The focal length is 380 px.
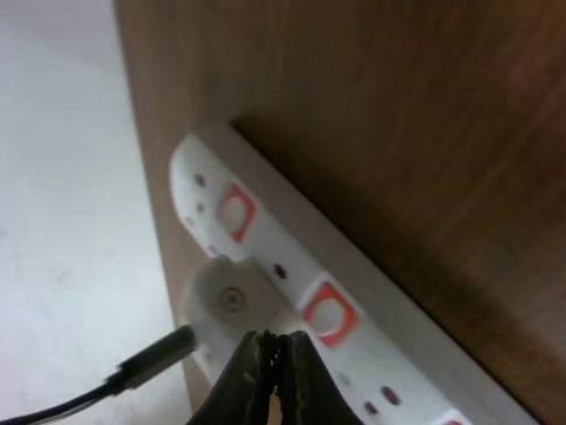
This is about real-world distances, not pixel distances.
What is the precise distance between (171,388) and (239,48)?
0.813 m

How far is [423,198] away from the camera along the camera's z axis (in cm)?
10.9

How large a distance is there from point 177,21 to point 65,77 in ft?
0.340

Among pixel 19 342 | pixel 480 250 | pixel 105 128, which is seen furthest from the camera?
pixel 19 342

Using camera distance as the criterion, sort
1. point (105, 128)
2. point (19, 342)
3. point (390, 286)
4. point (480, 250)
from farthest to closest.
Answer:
point (19, 342) > point (105, 128) > point (390, 286) > point (480, 250)

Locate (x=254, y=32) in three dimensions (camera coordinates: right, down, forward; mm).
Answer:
(-10, -63, 132)

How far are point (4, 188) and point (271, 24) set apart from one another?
22.8 centimetres

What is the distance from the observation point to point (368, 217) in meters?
0.130

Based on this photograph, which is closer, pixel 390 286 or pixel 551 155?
pixel 551 155

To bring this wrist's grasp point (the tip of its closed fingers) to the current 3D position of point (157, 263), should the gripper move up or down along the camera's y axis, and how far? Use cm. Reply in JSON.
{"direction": "down", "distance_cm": 2.5}

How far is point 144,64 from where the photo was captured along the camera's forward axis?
0.220 meters

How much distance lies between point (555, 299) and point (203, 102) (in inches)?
6.15

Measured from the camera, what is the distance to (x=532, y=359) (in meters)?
0.105

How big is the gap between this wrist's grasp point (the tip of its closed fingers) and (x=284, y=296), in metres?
0.049

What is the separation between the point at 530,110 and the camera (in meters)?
0.078

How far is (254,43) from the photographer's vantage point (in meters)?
0.135

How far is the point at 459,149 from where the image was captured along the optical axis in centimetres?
9.4

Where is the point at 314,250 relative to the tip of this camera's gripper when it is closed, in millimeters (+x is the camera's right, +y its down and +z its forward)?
(15, -21, 39)

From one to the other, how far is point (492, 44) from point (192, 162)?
0.389 feet

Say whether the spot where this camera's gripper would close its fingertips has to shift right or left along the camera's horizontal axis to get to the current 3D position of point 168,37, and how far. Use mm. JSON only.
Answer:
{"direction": "left", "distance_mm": 52}

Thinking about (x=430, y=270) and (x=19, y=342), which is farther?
(x=19, y=342)

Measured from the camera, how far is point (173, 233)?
33.6 cm

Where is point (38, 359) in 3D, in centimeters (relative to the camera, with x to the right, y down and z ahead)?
(-27.2, 16.3, 41.1)

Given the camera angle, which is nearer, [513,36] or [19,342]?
[513,36]

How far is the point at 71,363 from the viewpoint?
462 mm

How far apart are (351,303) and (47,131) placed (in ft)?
0.749

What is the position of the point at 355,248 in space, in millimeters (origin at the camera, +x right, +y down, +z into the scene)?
(26, 13, 138)
